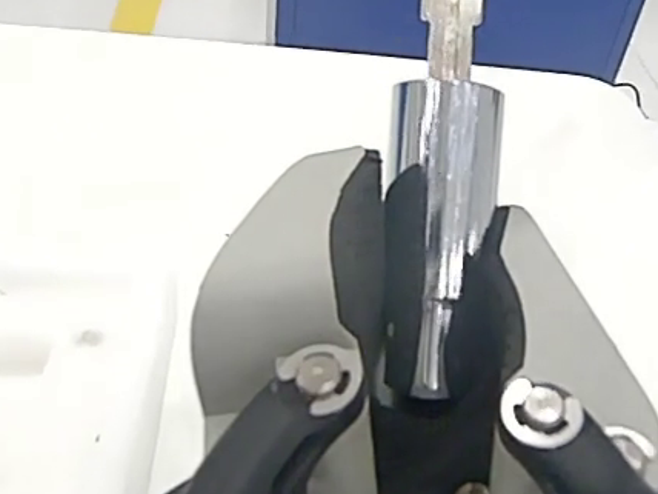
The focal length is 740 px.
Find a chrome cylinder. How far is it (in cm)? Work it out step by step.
Pixel: (445, 122)
Opposite edges: (432, 399), (448, 81)
Apparent size = √((448 - 432)² + (399 - 81)²) = 318 px
Real size ≈ 4.9 cm
Distance from the camera = focal length × real size / apparent size = 740 × 4.9 / 318 = 11.4 cm
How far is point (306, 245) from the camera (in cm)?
10.3
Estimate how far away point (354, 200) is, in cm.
11.4
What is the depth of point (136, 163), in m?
0.492
